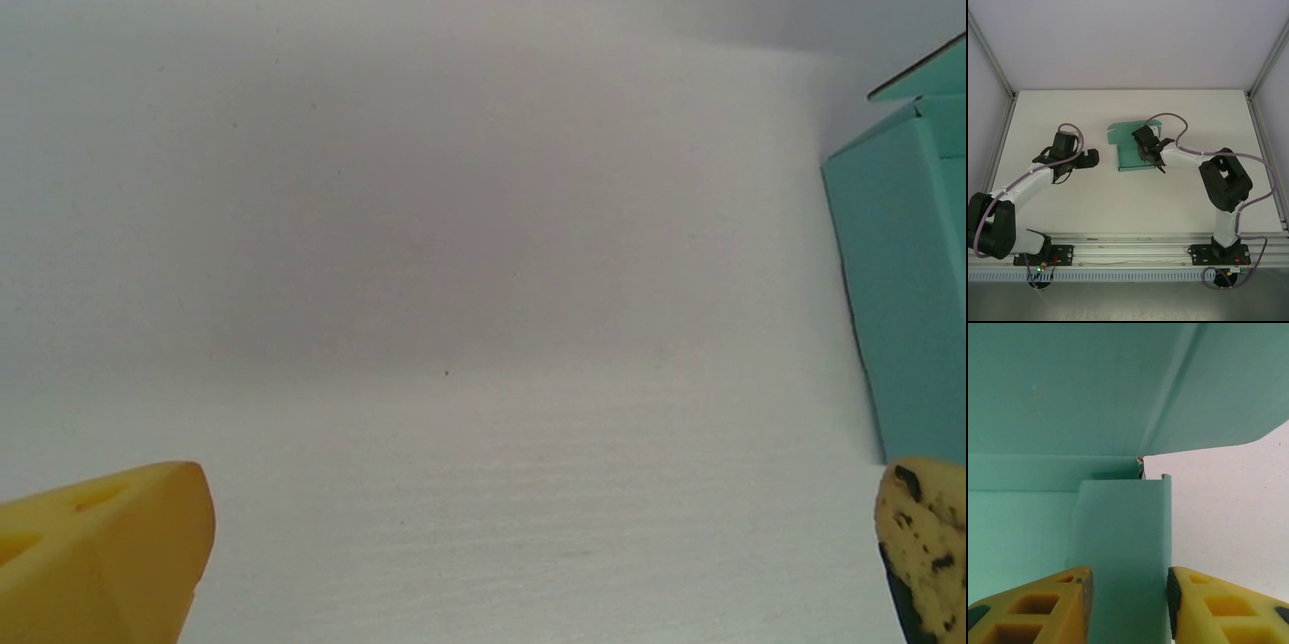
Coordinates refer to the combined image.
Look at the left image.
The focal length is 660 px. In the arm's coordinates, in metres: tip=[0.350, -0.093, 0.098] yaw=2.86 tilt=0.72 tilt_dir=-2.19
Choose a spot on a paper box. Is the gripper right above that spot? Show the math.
Paper box: at (948, 282)
Spot straight below the gripper: (456, 447)
Error right in the picture: about 0.122 m
Error up in the picture: about 0.042 m
Picture right, in the arm's axes = (cos(yaw), sin(yaw)) = (cos(2.86), sin(2.86)) = (-0.961, 0.278)
Picture up, in the arm's axes = (-sin(yaw), cos(yaw)) = (-0.278, -0.961)
Move = error right * picture right + error up * picture up = 0.122 * (-0.961, 0.278) + 0.042 * (-0.278, -0.961) = (-0.129, -0.006) m
Goal = tip + move = (0.350, -0.093) + (-0.129, -0.006) = (0.221, -0.099) m
Distance to move = sqrt((-0.129)^2 + (-0.006)^2) = 0.129 m
Lined up (within 0.02 m)? 0.129 >= 0.02, so no
